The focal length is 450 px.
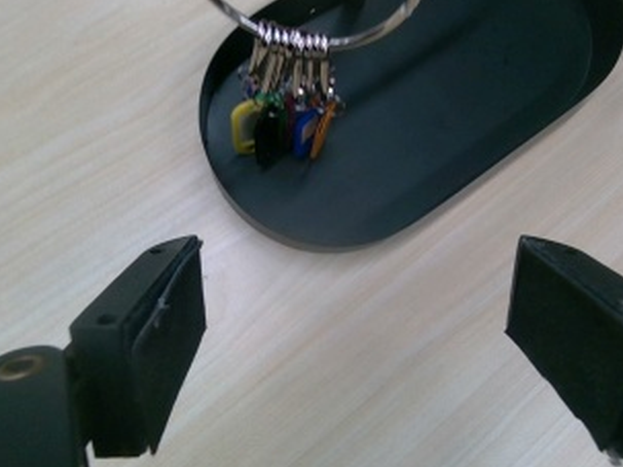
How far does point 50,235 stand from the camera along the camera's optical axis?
0.25m

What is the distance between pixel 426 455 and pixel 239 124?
21.7 cm

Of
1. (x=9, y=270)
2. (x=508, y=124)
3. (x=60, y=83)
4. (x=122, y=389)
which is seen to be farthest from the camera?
(x=508, y=124)

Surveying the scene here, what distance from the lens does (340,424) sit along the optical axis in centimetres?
25.0

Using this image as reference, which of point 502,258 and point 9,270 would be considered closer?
point 9,270

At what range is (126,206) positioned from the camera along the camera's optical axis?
0.26 m

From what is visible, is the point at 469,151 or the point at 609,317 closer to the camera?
the point at 609,317

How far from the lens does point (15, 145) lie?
0.26m

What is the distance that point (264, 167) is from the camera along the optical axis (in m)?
0.27

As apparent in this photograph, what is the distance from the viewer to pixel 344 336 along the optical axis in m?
0.26

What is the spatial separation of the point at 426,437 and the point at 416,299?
7.8cm

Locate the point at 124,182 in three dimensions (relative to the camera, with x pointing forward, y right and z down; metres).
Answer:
(0.261, -0.110, -0.030)

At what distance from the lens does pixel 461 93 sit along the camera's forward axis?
0.30 metres

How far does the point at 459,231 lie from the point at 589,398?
21.2 centimetres

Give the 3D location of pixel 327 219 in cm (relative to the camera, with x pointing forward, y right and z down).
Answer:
(27.3, 1.0, -0.9)

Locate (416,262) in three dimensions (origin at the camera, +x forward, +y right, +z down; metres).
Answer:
(0.272, 0.064, 0.018)

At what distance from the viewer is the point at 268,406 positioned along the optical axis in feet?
0.81

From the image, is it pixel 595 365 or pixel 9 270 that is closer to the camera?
pixel 595 365

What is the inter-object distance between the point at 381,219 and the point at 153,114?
153mm

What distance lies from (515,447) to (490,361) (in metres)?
0.05

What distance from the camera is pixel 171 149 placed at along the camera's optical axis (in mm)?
268

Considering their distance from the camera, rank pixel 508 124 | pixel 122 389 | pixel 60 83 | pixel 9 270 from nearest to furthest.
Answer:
pixel 122 389 < pixel 9 270 < pixel 60 83 < pixel 508 124

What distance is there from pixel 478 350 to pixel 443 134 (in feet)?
0.45
